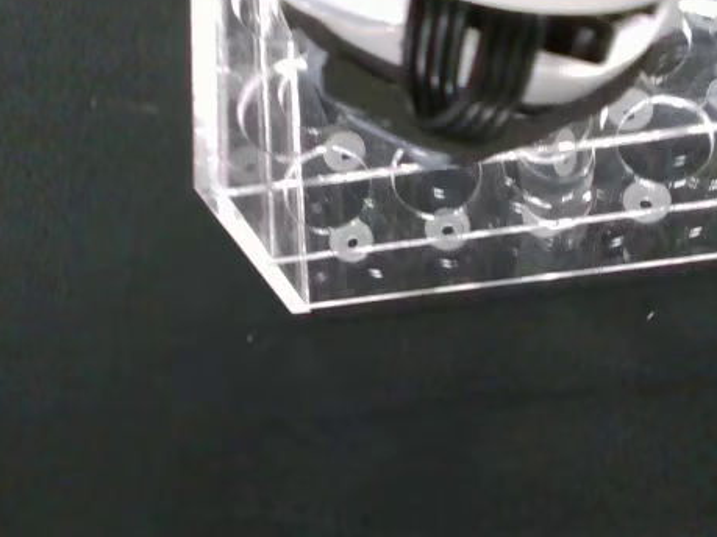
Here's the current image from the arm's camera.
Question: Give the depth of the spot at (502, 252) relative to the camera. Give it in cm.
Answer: 24.1cm.

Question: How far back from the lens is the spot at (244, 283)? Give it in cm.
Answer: 25.0cm.

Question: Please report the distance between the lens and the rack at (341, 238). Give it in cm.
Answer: 24.7cm.

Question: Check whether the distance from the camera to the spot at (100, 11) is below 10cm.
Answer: No.

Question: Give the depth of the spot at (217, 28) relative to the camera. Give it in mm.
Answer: 188mm.

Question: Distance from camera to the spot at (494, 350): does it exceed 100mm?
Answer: Yes.

